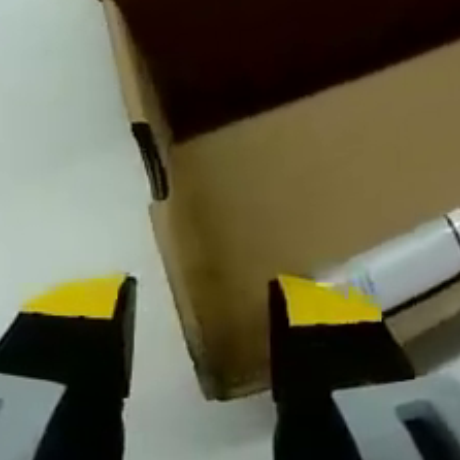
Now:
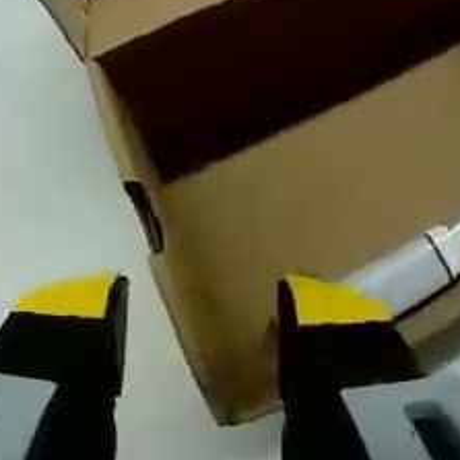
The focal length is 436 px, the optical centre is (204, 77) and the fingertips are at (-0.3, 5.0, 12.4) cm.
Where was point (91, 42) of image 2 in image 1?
out of view
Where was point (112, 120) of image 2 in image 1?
[125, 60]
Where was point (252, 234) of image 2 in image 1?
[263, 202]
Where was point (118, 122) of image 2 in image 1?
[132, 66]
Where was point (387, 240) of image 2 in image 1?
[406, 219]
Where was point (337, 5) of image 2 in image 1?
out of view
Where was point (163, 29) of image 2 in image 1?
out of view
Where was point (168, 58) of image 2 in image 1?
[188, 8]
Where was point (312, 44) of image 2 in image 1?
[340, 8]
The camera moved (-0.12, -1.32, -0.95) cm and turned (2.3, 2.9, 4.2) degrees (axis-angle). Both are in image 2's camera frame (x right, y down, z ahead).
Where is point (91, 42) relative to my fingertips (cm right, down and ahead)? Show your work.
In image 1: out of view, so can't triangulate
Estimated depth ≈ 19.9 cm
Right of the camera ≈ -5.3 cm
Down from the camera ≈ -1.7 cm
From the fingertips = (right, down, depth) - fingertips = (-5.3, -1.7, 19.9) - (-0.3, 5.0, 12.4) = (-5.0, -6.7, 7.5) cm
If I closed now, would that point be between the fingertips? no
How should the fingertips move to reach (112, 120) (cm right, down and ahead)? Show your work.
In image 1: (125, 60)
Lens distortion: small
Without the rotation = (125, 60) rotated by (-2.3, -2.9, -4.2) degrees = (102, 84)
Disparity in y = 84 - 120 = -36 px
Pixels from centre = 84 - 77 = 7 px
Depth = (focal length × move down - pixels from centre × move ahead) / disparity = (436 × (-1.32) - 7 × (-0.95)) / (-36) = (-575.52 - (-6.65)) / (-36) = -568.87 / (-36) = 15.8 cm
Right of the camera = (x - centre x) × depth / focal length = (112 - 204) × 15.8 / 436 = -3.3 cm
Down from the camera = (y - centre y) × depth / focal length = (120 - 77) × 15.8 / 436 = 1.6 cm
From the fingertips = (right, down, depth) - fingertips = (-3.3, 1.6, 15.8) - (-0.3, 5.0, 12.4) = (-3.0, -3.4, 3.4) cm
If I closed now, would that point be between the fingertips? no
